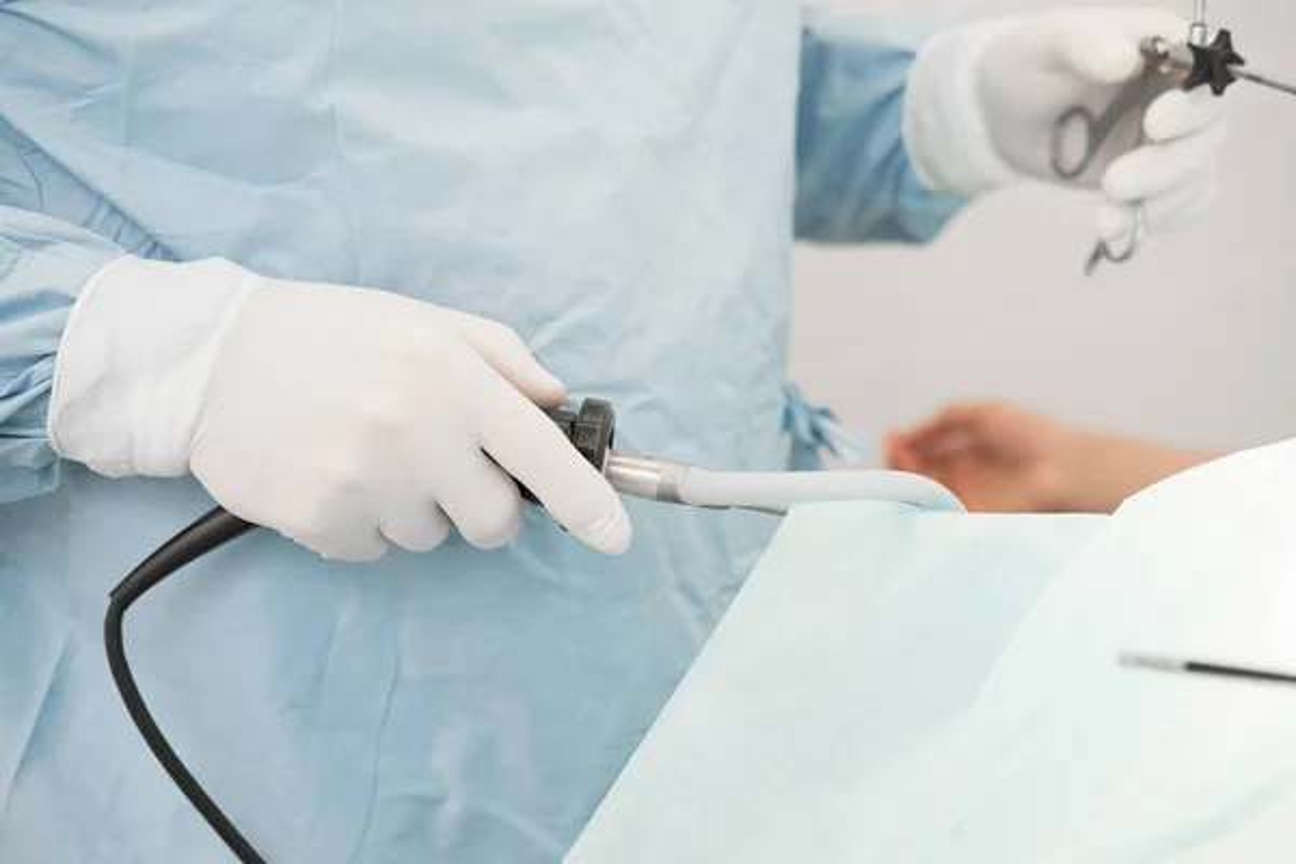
<question>Set the gripper width for the white latex glove at [318, 409]: how wide is it? Give it in millimeters.</question>
<answer>103</answer>
<question>Which object has the greater depth, the white latex glove at [318, 409] or the surgical gown sleeve at [860, 135]?</question>
<answer>surgical gown sleeve</answer>
